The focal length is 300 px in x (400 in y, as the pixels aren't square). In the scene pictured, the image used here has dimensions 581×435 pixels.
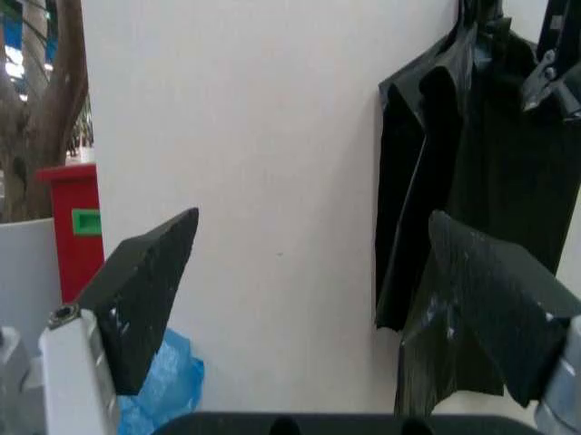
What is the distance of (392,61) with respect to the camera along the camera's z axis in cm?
43.8

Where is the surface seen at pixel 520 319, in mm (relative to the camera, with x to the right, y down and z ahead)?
(60, 19, 75)

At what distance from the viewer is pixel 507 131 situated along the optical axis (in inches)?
16.41

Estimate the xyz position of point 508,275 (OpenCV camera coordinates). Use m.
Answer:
(0.061, 0.012, 0.080)

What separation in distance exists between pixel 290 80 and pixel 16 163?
740mm

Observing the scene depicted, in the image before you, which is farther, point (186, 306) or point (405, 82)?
point (186, 306)

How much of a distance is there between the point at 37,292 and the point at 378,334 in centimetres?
69.9

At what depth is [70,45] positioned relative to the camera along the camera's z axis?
0.689 meters

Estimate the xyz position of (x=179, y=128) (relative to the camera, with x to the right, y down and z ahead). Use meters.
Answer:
(-0.160, -0.101, 0.434)

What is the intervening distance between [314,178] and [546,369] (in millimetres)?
396

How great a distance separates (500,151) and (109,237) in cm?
59.2

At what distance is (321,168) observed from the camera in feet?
1.499

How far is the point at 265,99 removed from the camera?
43.5 cm

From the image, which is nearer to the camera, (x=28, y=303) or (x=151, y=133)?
(x=151, y=133)

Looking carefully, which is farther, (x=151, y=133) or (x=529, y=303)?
(x=151, y=133)

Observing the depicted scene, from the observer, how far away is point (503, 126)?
41.6 cm

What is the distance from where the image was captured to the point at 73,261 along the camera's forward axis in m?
0.597

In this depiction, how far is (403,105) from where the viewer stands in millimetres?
399

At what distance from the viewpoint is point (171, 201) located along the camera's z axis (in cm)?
45.0

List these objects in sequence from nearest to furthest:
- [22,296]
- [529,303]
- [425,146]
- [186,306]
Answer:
[529,303] < [425,146] < [186,306] < [22,296]

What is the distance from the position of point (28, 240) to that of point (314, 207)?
603mm

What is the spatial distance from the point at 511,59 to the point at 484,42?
44 millimetres

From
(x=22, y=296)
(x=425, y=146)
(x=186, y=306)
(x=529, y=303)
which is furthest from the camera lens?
(x=22, y=296)
